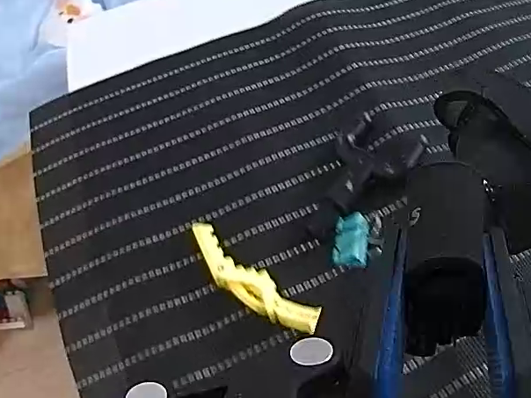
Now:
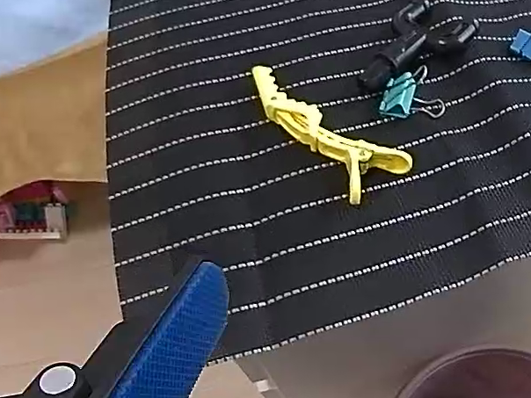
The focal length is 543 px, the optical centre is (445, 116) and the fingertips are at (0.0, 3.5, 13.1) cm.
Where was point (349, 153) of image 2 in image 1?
[311, 325]
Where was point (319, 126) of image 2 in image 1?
[275, 298]
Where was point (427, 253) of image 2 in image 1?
out of view
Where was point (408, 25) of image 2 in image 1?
[351, 151]
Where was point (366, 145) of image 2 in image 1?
[326, 312]
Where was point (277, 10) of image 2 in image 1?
[211, 136]
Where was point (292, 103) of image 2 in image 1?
[241, 271]
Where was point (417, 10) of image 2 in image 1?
[358, 128]
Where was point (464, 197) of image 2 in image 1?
[438, 351]
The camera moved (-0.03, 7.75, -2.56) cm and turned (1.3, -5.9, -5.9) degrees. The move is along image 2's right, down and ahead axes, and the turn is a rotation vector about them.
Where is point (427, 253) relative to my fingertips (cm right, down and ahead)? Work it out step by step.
Same point in image 1: out of view, so can't triangulate
Depth by eye: about 24.2 cm
Right of the camera = (x - centre x) * depth / focal length = (427 - 445) * 24.2 / 543 = -0.8 cm
Down from the camera = (y - centre y) * depth / focal length = (253 - 116) * 24.2 / 543 = 6.1 cm
Offset = (right, down, depth) - fingertips = (-0.8, 6.1, 24.2) - (0.0, 3.5, 13.1) = (-0.8, 2.6, 11.1) cm
Between the fingers? no
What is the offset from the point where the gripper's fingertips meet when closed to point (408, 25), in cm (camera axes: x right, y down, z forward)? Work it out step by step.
Same point in image 1: (351, 151)
Lens distortion: small
With the camera's turn undone = (351, 151) rotated by (-1.3, 5.9, 5.9) degrees = (404, 156)
Disparity in y = 156 - 25 = 131 px
Pixels from centre = 156 - 116 = 40 px
Depth = (focal length * move down - pixels from centre * move ahead) / disparity = (543 * 7.75 - 40 * (-2.56)) / 131 = (4208.25 - (-102.4)) / 131 = 4310.65 / 131 = 32.9 cm
Right of the camera = (x - centre x) * depth / focal length = (408 - 445) * 32.9 / 543 = -2.2 cm
Down from the camera = (y - centre y) * depth / focal length = (25 - 116) * 32.9 / 543 = -5.5 cm
Offset = (right, down, depth) - fingertips = (-2.2, -5.5, 32.9) - (0.0, 3.5, 13.1) = (-2.2, -9.0, 19.8) cm
Between the fingers? no
